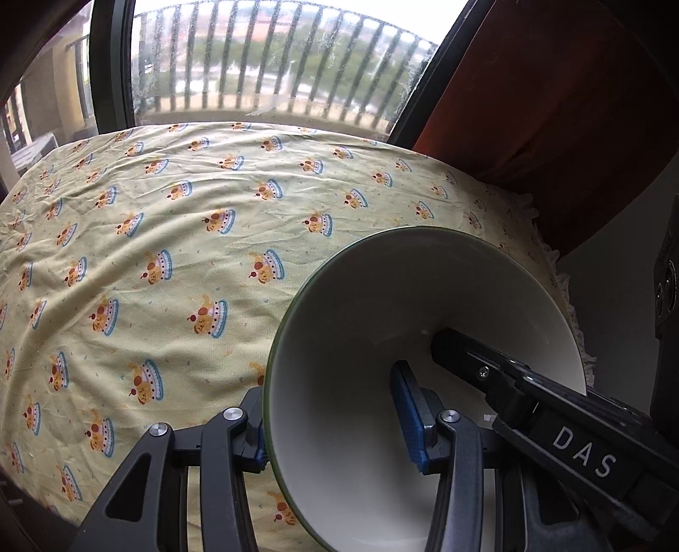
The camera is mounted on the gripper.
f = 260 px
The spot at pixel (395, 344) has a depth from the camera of 122 millimeters.
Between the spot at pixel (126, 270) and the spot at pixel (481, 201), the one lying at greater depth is the spot at pixel (481, 201).
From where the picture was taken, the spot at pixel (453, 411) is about 78 millimeters away.
